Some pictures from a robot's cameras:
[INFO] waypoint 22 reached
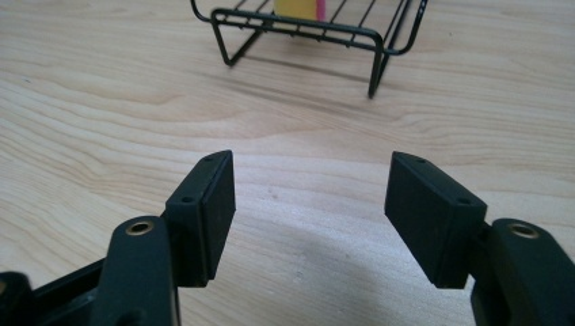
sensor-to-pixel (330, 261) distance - 131 mm.
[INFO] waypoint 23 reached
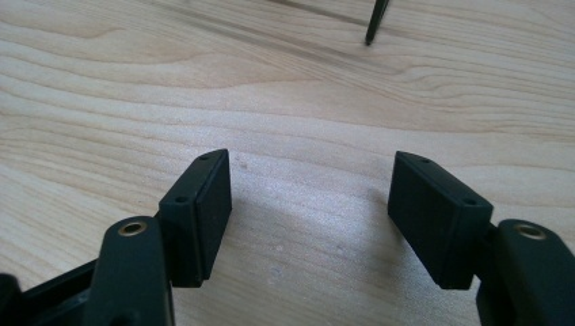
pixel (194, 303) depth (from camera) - 92 mm.
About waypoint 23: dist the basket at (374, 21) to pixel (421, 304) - 119 mm.
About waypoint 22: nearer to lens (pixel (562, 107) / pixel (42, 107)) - Pixel (562, 107).
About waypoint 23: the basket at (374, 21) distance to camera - 137 mm.
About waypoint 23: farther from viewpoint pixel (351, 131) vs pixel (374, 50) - Pixel (374, 50).
